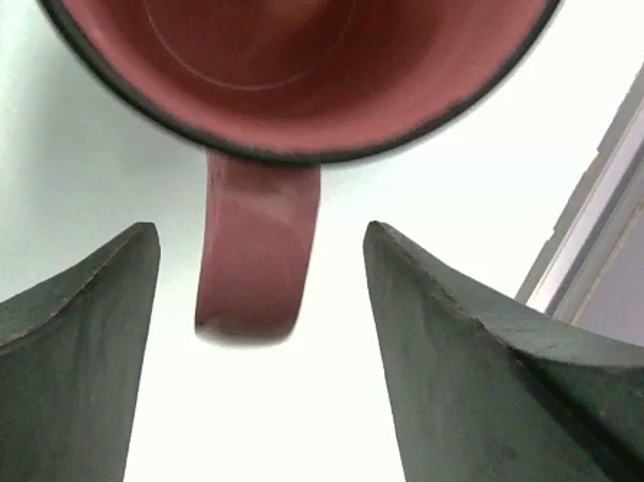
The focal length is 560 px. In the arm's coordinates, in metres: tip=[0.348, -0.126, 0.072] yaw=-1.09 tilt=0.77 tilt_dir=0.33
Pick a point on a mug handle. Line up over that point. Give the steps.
Mug handle: pixel (263, 207)
Going straight down, the gripper lands at: (259, 234)
Error right in the image: about -0.006 m
Error up in the image: about 0.018 m
Image right, in the arm's axes = (cos(yaw), sin(yaw)) = (cos(-1.09), sin(-1.09)) = (0.462, -0.887)
Image up, in the arm's axes = (-sin(yaw), cos(yaw)) = (0.887, 0.462)
Move = error right * image right + error up * image up = -0.006 * (0.462, -0.887) + 0.018 * (0.887, 0.462) = (0.013, 0.014) m
Goal = tip + move = (0.348, -0.126) + (0.013, 0.014) = (0.361, -0.112) m
Length of the move = sqrt(0.013^2 + 0.014^2) = 0.019 m
Lined up before moving (within 0.02 m)? 0.019 < 0.02, so yes
